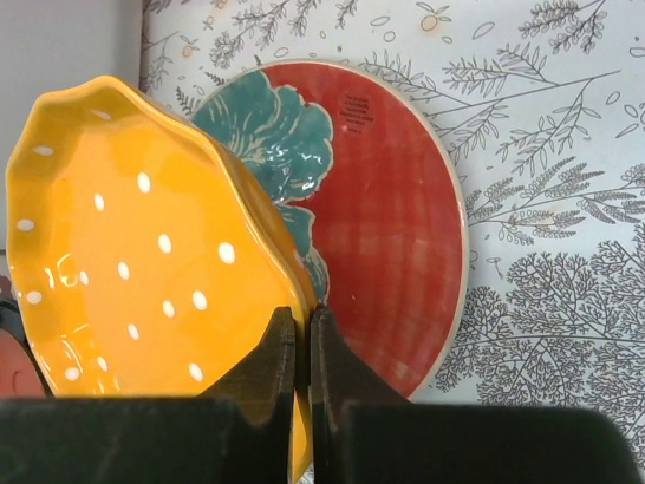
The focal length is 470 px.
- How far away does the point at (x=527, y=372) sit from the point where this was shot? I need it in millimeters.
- Approx. 227 millimeters
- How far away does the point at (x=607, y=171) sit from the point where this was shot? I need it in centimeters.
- Approx. 21.2 centimeters
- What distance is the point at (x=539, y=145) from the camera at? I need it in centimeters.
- Approx. 22.5 centimeters
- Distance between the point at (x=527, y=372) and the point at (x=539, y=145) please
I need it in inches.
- Approx. 4.3 inches
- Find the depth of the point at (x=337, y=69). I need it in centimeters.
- Approx. 24.6 centimeters
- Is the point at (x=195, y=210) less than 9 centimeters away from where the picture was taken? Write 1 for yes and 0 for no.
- 0
